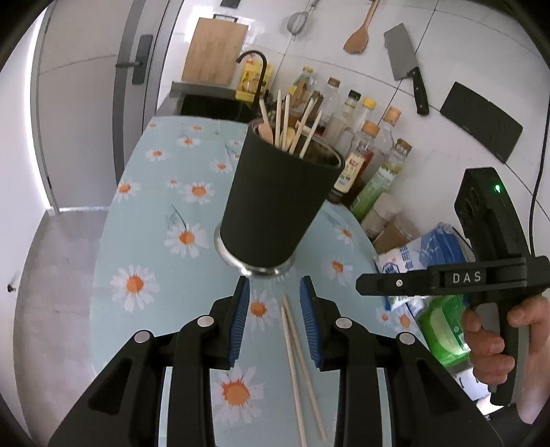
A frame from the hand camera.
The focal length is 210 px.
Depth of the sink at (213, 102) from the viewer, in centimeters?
88.3 centimeters, roughly.
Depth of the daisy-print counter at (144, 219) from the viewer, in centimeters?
26.3 centimeters, roughly.
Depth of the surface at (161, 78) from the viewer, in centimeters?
74.9 centimeters, roughly.
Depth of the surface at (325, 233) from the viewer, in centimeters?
37.8 centimeters, roughly.
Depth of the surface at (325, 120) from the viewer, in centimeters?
52.3 centimeters, roughly.
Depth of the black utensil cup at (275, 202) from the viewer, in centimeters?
19.8 centimeters, roughly.
